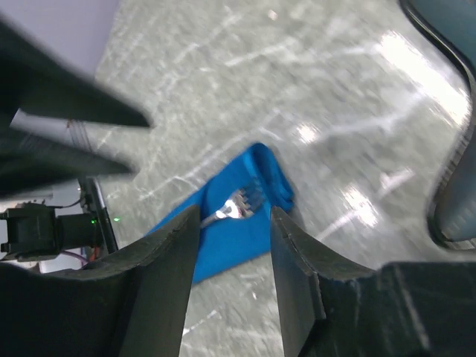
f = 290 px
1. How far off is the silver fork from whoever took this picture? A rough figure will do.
10 in, roughly.
